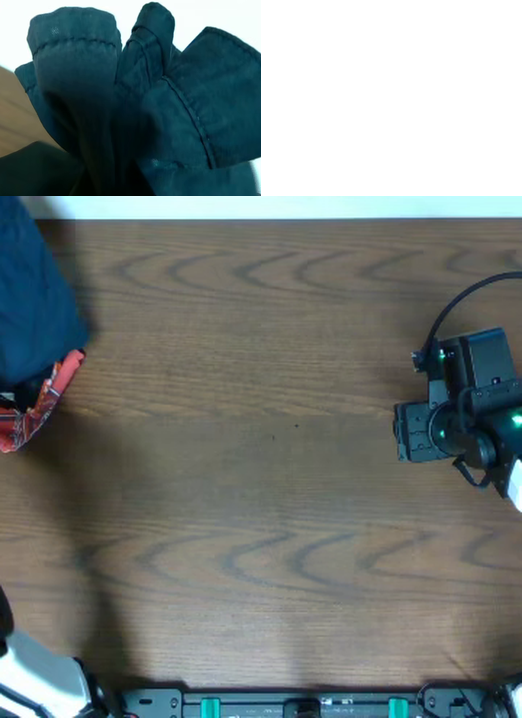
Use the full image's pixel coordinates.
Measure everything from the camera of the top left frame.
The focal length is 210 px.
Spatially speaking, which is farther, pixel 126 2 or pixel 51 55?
pixel 126 2

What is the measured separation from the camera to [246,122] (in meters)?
0.11

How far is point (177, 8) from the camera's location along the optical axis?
310 mm

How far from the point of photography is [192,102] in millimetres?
117

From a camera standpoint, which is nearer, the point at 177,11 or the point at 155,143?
the point at 155,143

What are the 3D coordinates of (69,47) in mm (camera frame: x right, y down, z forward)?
(-30, -25, 103)

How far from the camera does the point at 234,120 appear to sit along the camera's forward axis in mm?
114

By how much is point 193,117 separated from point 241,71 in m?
0.03

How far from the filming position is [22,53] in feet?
1.37

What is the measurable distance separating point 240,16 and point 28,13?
1.138ft

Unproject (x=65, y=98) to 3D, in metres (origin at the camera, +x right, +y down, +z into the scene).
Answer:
(-0.032, 0.000, 0.102)

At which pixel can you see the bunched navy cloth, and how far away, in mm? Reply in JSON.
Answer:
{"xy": [163, 118], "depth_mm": 120}

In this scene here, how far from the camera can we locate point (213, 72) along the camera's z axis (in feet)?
0.38

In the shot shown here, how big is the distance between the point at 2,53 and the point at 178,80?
44.2 cm

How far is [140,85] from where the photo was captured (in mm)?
123

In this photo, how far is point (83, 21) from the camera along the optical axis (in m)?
0.11

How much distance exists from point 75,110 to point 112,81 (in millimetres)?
25

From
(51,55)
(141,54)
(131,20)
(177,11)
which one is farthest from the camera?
(131,20)
